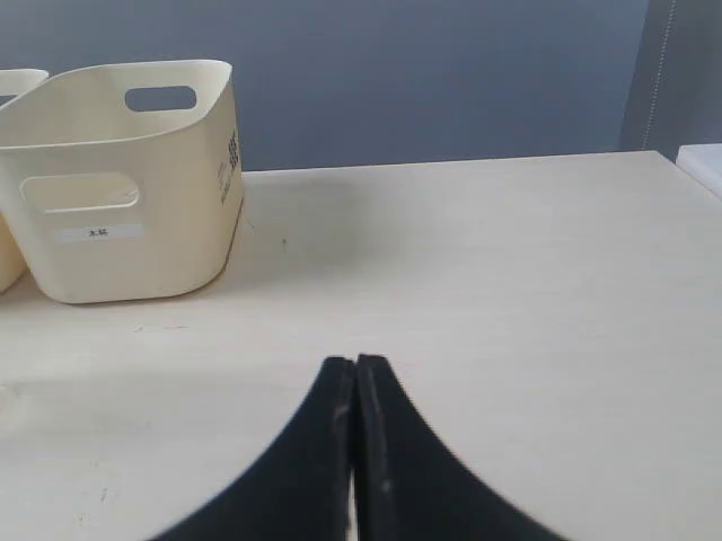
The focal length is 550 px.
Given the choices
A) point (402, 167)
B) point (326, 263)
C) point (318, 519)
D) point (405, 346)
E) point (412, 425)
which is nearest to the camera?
point (318, 519)

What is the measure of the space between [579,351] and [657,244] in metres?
0.171

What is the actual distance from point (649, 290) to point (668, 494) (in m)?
0.186

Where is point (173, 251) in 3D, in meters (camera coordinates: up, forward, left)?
(-0.004, 0.435, 0.145)

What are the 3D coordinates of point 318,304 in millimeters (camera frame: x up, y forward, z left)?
(-47, 444, 33)

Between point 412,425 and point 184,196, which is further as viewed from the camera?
point 184,196

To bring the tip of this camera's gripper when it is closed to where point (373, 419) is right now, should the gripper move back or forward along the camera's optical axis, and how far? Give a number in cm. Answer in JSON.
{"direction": "back", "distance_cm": 3.1}

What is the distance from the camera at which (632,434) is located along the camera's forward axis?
1.068ft

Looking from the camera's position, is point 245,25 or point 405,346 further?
point 245,25

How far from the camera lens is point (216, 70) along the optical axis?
0.545 m

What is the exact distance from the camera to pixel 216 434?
1.119 feet

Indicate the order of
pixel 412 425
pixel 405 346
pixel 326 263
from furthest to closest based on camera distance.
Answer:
pixel 326 263 > pixel 405 346 > pixel 412 425

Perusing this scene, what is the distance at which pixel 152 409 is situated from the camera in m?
0.361

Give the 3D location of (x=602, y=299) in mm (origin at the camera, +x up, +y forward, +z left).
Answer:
(-41, 432, -188)

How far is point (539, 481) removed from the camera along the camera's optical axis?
302 mm

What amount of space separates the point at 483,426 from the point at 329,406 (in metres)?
0.268

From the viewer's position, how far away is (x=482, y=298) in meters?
0.441

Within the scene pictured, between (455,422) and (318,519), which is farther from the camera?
(455,422)

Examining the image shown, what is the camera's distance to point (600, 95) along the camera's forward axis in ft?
3.015

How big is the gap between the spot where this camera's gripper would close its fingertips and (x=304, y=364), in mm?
275

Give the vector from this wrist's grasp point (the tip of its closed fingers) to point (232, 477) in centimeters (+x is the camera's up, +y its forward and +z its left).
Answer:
(-9.8, 19.5, 7.1)

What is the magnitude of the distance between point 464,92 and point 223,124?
1.756 feet

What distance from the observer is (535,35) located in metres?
0.871

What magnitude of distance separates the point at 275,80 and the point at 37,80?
389mm

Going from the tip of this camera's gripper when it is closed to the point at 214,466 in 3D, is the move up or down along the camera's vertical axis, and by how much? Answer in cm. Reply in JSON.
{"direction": "down", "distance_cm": 9.5}

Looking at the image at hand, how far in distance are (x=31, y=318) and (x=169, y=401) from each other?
170mm

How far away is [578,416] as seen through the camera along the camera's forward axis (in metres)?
0.338
